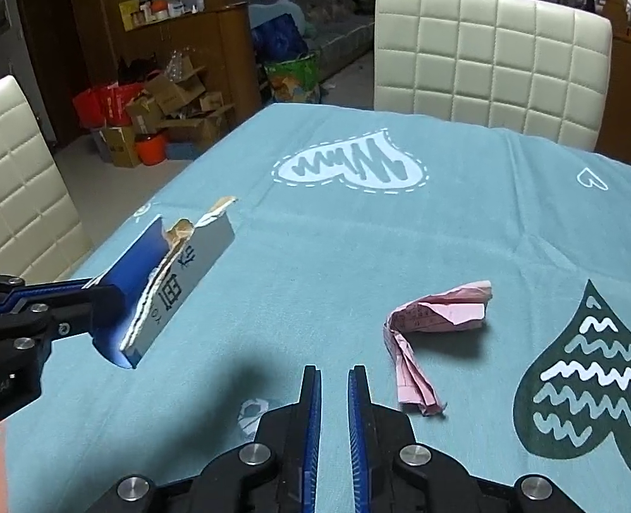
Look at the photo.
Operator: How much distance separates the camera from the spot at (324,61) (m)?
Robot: 2.995 meters.
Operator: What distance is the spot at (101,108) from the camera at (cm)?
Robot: 215.7 centimeters.
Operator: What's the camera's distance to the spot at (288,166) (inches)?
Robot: 17.0 inches.
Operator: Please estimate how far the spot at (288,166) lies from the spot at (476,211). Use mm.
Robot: 209 millimeters.
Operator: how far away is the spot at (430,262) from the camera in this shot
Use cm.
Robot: 29.6 centimeters.
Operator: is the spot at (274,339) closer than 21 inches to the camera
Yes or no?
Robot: Yes.
